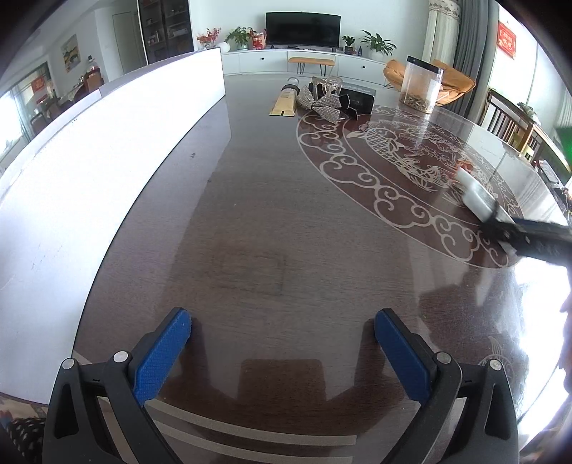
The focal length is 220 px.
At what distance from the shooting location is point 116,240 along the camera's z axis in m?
0.147

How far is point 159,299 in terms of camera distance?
4.77 inches

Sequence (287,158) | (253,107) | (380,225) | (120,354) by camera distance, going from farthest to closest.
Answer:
(253,107), (287,158), (380,225), (120,354)

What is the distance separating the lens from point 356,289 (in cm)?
12.5

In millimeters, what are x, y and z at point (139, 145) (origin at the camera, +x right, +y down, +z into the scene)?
(-130, -93, 157)

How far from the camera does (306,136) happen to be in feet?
0.740

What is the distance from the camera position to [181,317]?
0.099 meters

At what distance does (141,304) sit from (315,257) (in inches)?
4.61

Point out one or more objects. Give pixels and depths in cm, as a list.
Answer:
- white cabinet (275, 61): 190.6 cm

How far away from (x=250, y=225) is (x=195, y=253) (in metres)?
0.043

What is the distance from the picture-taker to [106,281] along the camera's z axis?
126 millimetres

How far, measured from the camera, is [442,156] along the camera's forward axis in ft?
0.738

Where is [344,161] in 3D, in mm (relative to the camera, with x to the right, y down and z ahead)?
(62, -82, 198)

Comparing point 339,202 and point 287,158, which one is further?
point 287,158

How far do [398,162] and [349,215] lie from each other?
11.2 cm

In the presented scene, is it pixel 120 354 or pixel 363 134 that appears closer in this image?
pixel 120 354

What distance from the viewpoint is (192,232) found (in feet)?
0.491
